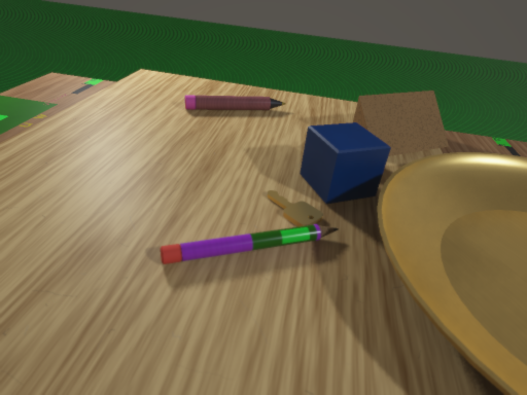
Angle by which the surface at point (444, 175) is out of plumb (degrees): 58
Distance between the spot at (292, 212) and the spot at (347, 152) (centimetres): 5.3
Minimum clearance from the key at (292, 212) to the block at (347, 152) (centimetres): 1.3
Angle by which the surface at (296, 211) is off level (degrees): 0
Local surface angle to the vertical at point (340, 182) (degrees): 0
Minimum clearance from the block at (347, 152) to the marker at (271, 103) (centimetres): 13.0
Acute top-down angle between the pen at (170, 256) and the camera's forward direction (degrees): 68
